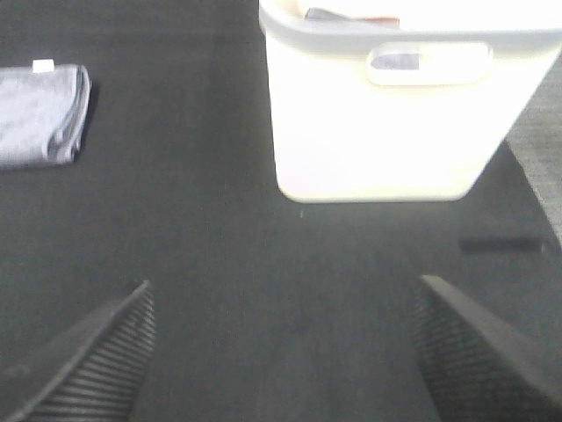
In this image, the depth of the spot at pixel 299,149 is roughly 40.7 centimeters.
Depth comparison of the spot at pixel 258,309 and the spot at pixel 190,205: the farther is the spot at pixel 190,205.
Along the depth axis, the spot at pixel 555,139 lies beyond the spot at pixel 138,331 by 124.1 centimeters.
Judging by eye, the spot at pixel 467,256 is 44.1 centimeters from the camera.
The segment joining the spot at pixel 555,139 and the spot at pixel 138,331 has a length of 152.7 centimeters.
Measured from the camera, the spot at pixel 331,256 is 43.9 centimeters away.
